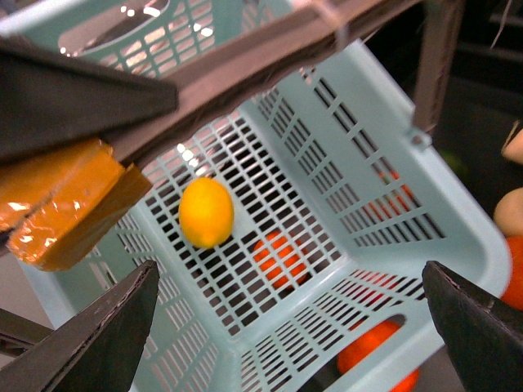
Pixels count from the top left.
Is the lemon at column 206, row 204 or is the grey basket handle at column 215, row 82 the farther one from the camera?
Looks like the lemon.

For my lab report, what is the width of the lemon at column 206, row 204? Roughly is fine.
Probably around 6 cm.

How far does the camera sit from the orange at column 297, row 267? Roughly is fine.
About 42 cm from the camera.

